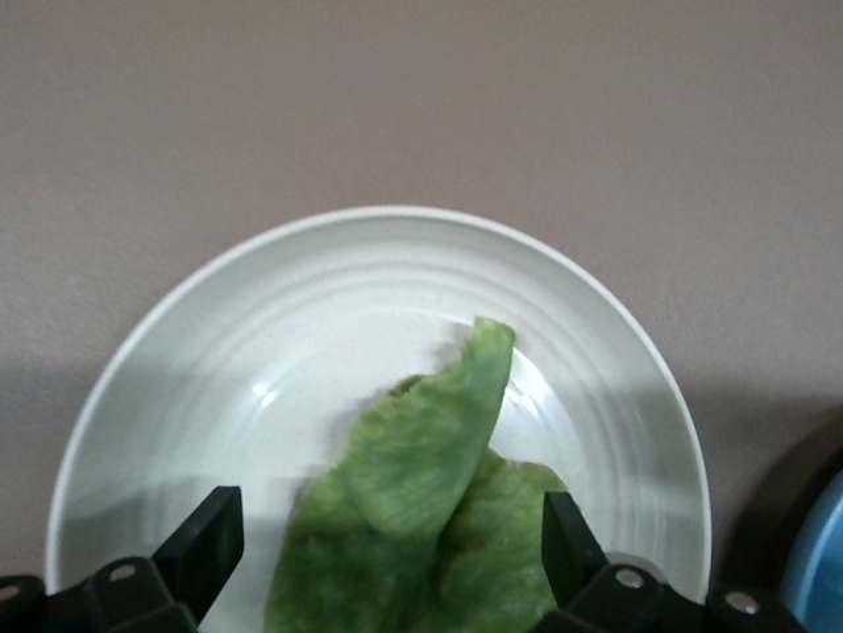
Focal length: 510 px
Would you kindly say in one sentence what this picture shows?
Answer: The picture shows green lettuce on a white plate, with a black gripper's fingers on either side of it.
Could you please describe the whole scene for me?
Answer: A round white plate sits on a plain, brownish-grey surface with green lettuce resting on it. Two black gripper fingers reach in from the lower left and lower right. Part of a blue object is visible at the right edge.
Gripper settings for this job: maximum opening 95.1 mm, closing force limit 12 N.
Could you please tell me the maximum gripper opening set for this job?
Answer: The maximum gripper opening is set to 95.1 mm.
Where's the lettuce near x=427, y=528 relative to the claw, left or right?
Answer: Hmm, right.
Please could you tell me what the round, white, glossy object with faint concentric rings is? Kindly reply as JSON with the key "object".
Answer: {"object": "plate"}
